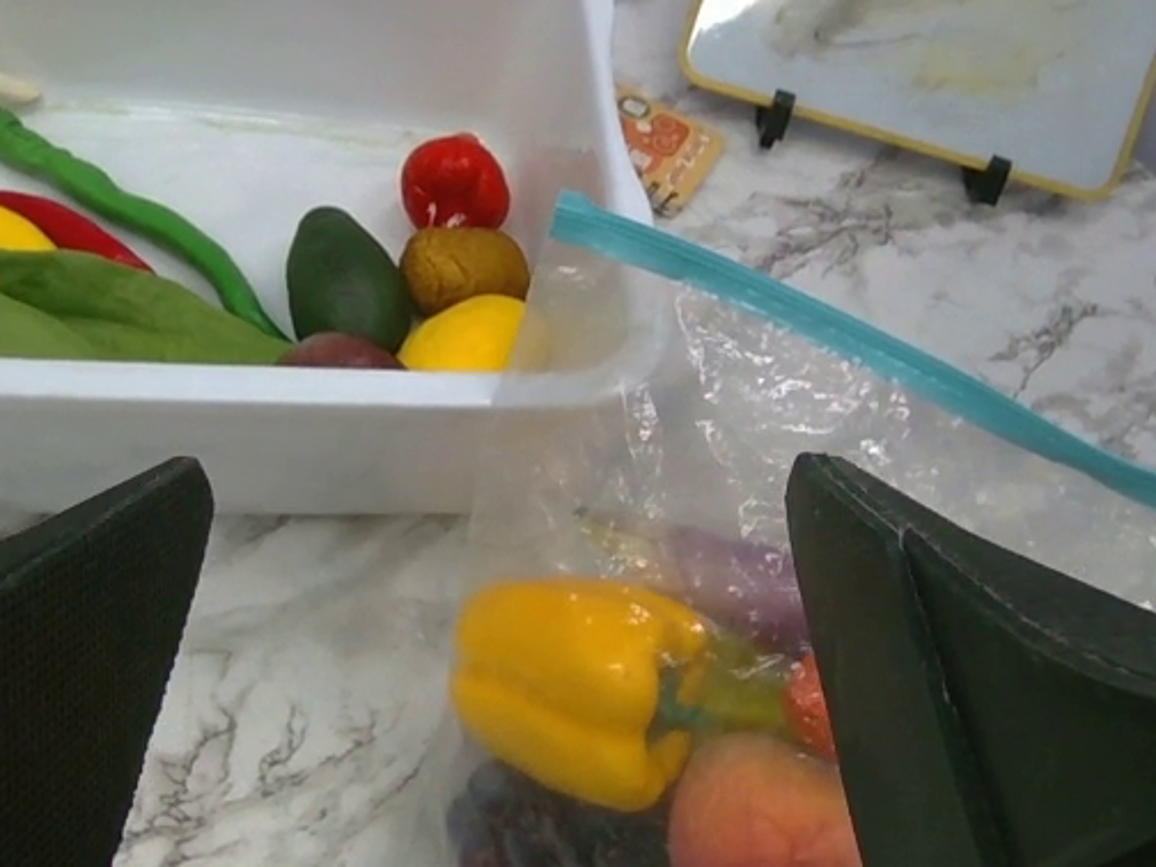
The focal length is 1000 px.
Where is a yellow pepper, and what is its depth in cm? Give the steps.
Pixel: (581, 650)
Opposite edges: (456, 661), (689, 711)
Size in pixels = √((689 − 456)² + (711 − 661)²) = 238 px
Actual size ≈ 7.9 cm
Depth = focal length × actual size ÷ size in pixels = 1000 × 7.9 ÷ 238 = 33.2 cm
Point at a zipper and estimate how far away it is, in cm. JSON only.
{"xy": [606, 235], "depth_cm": 30.9}
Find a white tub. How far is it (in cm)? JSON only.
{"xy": [269, 17], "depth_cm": 53.7}
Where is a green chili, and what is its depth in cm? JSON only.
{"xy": [5, 138], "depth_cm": 51.9}
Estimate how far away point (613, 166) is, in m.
0.407
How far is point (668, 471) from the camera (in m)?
0.331
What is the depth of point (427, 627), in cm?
43.1
